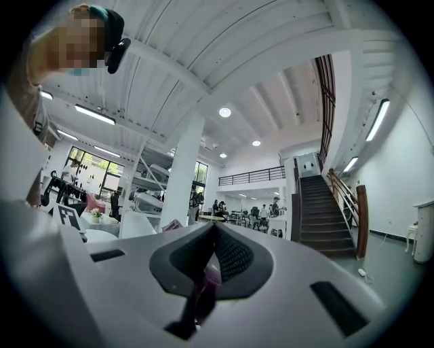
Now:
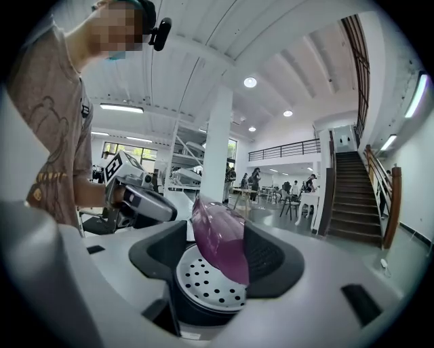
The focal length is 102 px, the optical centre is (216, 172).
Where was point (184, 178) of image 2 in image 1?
[143, 204]
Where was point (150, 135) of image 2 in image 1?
[118, 149]
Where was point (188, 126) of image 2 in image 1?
[155, 147]
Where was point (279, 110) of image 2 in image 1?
[249, 140]
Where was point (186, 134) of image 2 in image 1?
[152, 155]
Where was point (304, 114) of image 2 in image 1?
[271, 144]
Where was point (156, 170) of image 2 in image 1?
[120, 188]
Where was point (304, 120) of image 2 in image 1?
[271, 149]
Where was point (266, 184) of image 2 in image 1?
[235, 209]
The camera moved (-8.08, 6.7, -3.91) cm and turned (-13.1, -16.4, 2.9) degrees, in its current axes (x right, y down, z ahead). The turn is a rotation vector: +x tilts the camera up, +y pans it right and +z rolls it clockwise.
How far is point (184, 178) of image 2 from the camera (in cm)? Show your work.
Same point in image 1: (143, 204)
Lens distortion: too large to triangulate
Depth ≈ 139.9 cm
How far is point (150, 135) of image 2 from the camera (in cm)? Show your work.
Same point in image 1: (118, 149)
Lens distortion: too large to triangulate
Depth ≈ 393.6 cm
